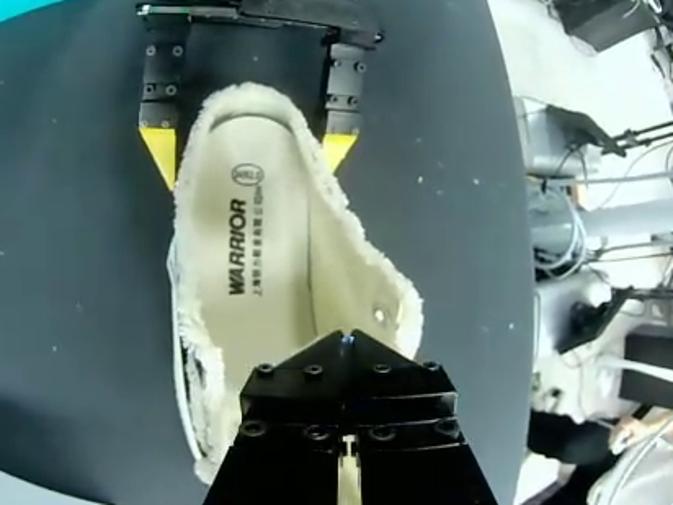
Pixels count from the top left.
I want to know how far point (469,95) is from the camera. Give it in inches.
10.3 inches
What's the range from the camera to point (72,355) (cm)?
16.7 centimetres
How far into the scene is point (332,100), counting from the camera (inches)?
6.9 inches
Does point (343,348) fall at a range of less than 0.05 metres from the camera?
No
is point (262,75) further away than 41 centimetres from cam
No
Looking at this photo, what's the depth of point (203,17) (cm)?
13.6 centimetres
